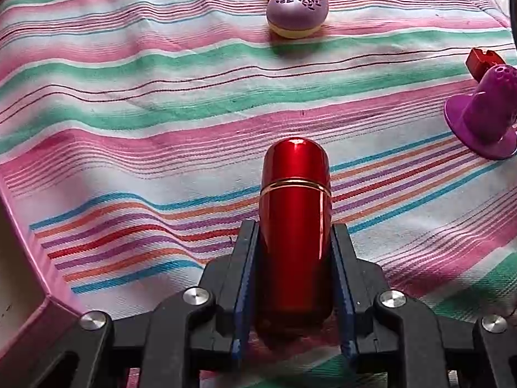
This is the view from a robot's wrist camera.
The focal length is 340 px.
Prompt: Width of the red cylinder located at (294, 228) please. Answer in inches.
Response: approximately 0.9 inches

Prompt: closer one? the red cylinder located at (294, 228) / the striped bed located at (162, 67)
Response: the red cylinder

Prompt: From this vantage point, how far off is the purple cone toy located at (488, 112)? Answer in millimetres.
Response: approximately 174 millimetres

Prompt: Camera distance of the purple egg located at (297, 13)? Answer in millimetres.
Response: approximately 209 millimetres

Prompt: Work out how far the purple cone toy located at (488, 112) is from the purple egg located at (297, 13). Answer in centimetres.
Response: approximately 13.4 centimetres

